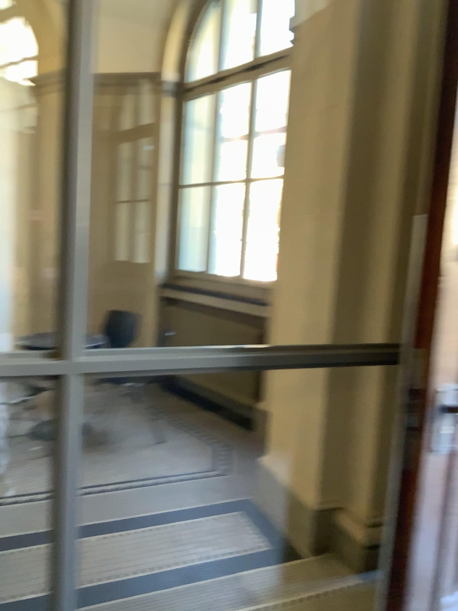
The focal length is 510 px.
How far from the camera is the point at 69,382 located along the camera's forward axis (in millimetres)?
1467

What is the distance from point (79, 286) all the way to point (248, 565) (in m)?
1.74

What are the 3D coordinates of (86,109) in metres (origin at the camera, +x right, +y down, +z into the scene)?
(-0.38, -0.51, 1.36)

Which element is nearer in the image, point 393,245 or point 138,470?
point 393,245

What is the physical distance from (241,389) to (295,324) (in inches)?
85.7

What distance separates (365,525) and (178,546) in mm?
927

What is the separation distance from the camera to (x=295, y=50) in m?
2.78

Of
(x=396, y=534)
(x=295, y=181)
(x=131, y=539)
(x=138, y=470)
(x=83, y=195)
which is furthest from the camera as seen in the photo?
(x=138, y=470)

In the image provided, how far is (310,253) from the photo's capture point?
2.70 metres

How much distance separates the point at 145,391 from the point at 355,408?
2.79 metres

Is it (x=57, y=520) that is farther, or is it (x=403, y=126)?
(x=403, y=126)

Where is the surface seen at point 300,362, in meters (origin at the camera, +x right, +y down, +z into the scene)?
(0.24, 0.20, 1.76)

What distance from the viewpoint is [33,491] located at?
2943mm

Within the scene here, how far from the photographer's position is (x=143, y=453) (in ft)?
11.8

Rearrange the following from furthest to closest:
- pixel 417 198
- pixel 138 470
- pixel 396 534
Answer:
pixel 138 470
pixel 417 198
pixel 396 534

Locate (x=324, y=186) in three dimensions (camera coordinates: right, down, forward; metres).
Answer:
(0.48, -0.59, 2.60)

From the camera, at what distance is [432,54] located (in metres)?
2.34

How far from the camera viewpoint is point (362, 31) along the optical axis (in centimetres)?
236

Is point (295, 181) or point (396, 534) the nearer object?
point (396, 534)

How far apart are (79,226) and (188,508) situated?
2.07 metres

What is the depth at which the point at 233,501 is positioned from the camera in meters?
3.04

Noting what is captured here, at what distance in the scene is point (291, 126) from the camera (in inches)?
112

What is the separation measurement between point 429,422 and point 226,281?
329 cm
